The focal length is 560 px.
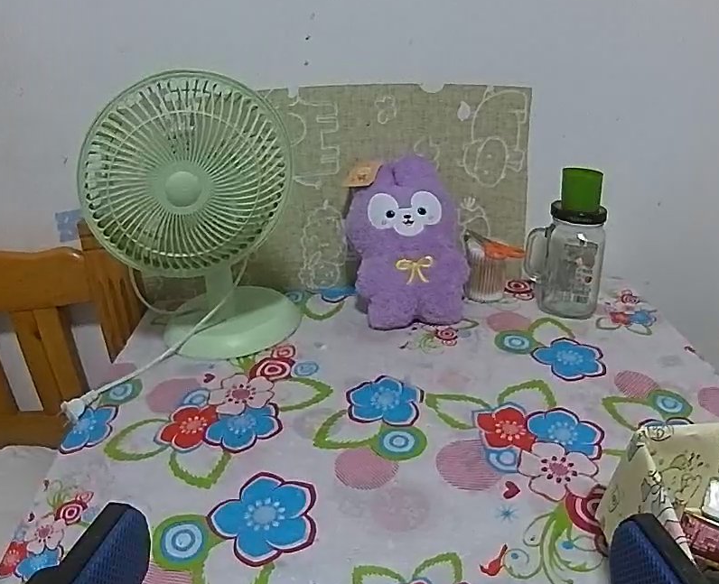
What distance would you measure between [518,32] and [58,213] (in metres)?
0.685

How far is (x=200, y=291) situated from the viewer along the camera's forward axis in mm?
796

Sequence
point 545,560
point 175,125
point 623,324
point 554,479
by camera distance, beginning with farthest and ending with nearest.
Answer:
point 623,324 > point 175,125 > point 554,479 > point 545,560

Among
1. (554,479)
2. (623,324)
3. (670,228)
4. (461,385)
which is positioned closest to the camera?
(554,479)

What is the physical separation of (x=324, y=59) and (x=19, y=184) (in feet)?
1.545

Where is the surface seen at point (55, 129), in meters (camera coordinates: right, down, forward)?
(-0.424, -0.237, 0.675)

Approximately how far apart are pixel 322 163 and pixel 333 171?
0.019m

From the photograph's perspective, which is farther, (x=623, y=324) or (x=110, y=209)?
(x=623, y=324)

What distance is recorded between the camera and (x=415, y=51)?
67.8cm

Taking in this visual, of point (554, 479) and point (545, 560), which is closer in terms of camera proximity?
point (545, 560)

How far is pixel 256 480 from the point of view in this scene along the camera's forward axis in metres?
0.432

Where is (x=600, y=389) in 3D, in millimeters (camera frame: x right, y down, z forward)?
(246, 96, 526)

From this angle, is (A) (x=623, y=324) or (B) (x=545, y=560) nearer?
(B) (x=545, y=560)

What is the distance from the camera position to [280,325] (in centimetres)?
66.6

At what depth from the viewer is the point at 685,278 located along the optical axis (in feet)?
2.683

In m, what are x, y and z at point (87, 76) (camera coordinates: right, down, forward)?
(-0.368, -0.301, 0.653)

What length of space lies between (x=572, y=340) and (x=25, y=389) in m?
0.847

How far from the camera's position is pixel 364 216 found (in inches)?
26.79

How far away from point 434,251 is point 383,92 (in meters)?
0.226

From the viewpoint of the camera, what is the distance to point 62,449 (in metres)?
0.470

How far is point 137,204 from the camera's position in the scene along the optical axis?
1.654 ft

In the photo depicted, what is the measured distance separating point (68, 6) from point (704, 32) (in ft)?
2.984

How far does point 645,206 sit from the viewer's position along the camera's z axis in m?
0.769
